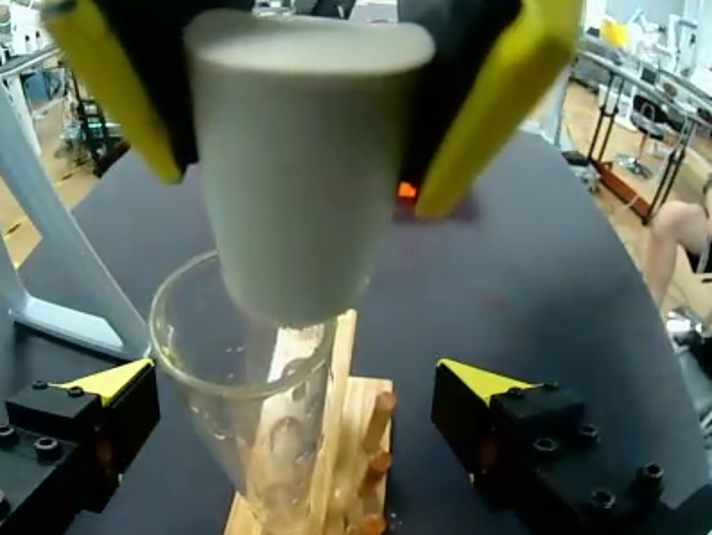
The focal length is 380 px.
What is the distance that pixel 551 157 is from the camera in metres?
0.55

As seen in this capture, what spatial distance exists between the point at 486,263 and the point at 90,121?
250.8 centimetres

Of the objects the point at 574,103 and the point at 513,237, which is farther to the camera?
the point at 574,103

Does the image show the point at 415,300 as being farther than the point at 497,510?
Yes

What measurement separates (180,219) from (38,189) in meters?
0.22

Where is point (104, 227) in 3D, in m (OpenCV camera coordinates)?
(-0.277, -0.040, 0.356)

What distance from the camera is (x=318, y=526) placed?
0.17m

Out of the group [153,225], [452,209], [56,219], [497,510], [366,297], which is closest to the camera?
[56,219]

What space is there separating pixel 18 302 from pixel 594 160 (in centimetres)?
281.4

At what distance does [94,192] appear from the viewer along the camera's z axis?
1.326 ft

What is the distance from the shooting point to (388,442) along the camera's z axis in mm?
217

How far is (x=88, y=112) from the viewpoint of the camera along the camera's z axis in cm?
186.3

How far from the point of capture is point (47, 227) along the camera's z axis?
16.3 cm

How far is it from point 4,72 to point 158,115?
3.09 m

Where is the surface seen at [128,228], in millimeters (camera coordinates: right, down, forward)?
(-244, -38, 358)

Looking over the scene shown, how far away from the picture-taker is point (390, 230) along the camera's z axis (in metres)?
0.39

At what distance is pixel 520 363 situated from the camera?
276mm
